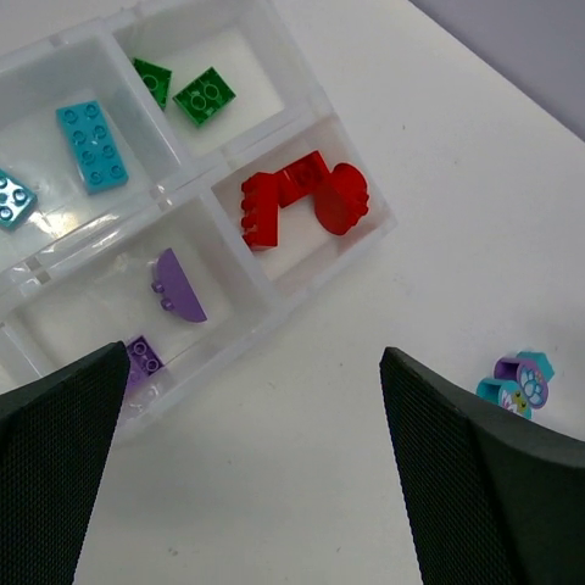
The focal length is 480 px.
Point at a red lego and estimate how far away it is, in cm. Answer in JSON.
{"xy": [341, 198], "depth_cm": 42.1}
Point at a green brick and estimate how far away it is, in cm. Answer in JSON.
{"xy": [201, 100], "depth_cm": 40.2}
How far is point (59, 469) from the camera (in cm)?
10.4
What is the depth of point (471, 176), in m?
0.56
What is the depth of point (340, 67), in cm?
49.1
